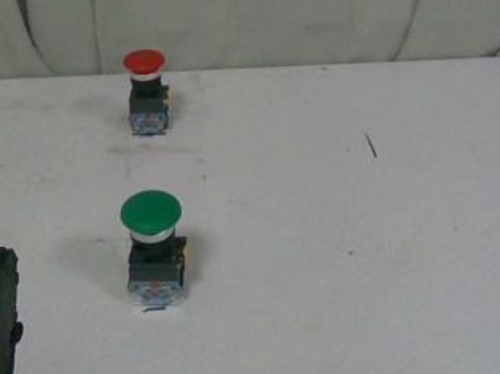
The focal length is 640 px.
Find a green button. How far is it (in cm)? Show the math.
Position in the image: (152, 212)
Opposite edges: (121, 212), (180, 212)
Apparent span = 180 - 121 = 59 px
True span ~ 3.7 cm
Depth = focal length * true span / apparent span = 640 * 3.7 / 59 = 40.1 cm
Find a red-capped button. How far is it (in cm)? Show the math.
Position in the image: (144, 61)
Opposite edges: (123, 62), (164, 62)
Apparent span = 164 - 123 = 41 px
True span ~ 3.8 cm
Depth = focal length * true span / apparent span = 640 * 3.8 / 41 = 59.3 cm
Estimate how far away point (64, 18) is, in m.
0.662
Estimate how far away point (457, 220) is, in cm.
49.3
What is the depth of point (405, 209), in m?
0.505
